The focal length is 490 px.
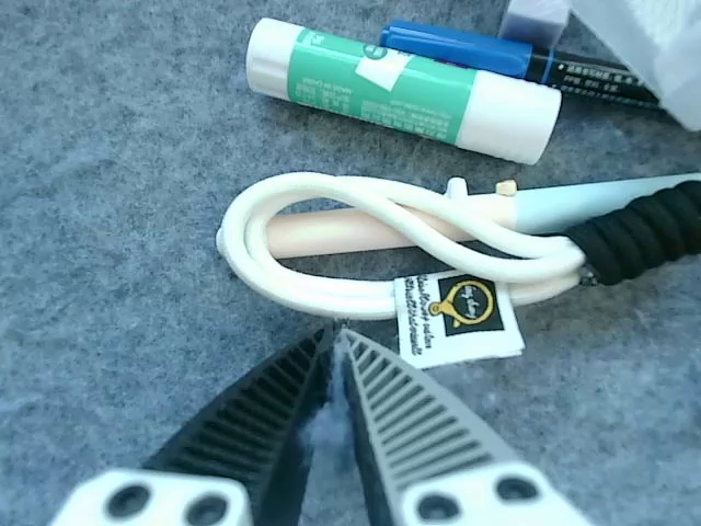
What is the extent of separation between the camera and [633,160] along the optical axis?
0.447ft

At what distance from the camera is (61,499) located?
129 mm

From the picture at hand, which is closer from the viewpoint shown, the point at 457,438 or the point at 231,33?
the point at 457,438

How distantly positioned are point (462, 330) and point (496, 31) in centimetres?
8.7

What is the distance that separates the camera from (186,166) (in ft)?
0.458

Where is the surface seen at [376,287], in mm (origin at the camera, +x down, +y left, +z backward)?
(6, -6, -126)

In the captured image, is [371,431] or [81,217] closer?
[371,431]

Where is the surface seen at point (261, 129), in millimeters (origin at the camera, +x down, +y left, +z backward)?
(-38, 26, -141)

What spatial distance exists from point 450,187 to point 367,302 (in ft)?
0.123

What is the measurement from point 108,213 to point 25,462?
69 millimetres

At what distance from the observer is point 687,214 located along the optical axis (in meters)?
0.116

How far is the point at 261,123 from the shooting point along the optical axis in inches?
5.54

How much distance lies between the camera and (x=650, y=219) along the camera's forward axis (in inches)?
4.64

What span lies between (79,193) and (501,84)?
117 millimetres

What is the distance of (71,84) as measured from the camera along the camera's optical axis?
14.3cm

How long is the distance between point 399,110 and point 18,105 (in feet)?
0.359

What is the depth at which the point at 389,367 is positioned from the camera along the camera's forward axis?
4.14 inches

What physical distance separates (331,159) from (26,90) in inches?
3.57

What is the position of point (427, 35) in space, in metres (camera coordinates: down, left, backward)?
(-0.061, -0.020, -0.132)

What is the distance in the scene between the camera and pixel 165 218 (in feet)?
0.452
